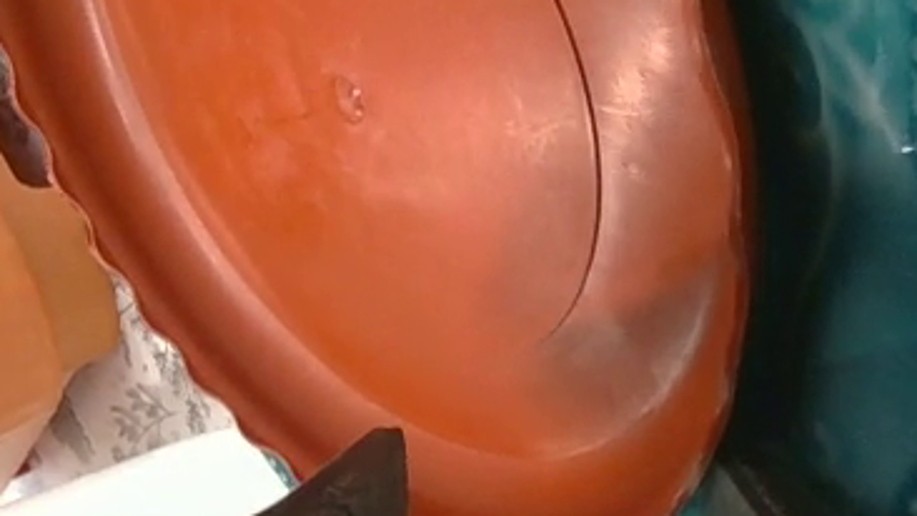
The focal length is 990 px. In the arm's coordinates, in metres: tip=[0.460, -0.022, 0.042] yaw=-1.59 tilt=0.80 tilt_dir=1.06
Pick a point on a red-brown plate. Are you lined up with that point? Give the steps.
Red-brown plate: at (357, 23)
Where the gripper would land if lowered vertically: (588, 427)
Gap right in the picture ≈ -0.041 m
Gap up in the picture ≈ 0.056 m
Picture right, in the arm's axes = (cos(yaw), sin(yaw)) = (cos(-1.59), sin(-1.59)) = (-0.019, -1.000)
Picture up, in the arm's axes = (-sin(yaw), cos(yaw)) = (1.000, -0.019)
Move = gap right × picture right + gap up × picture up = -0.041 × (-0.019, -1.000) + 0.056 × (1.000, -0.019) = (0.057, 0.040) m
Goal = tip + move = (0.460, -0.022) + (0.057, 0.040) = (0.517, 0.018) m
Length of the move = √(0.057² + 0.040²) = 0.070 m
Lined up (within 0.02 m)? 0.070 ≥ 0.02, so no
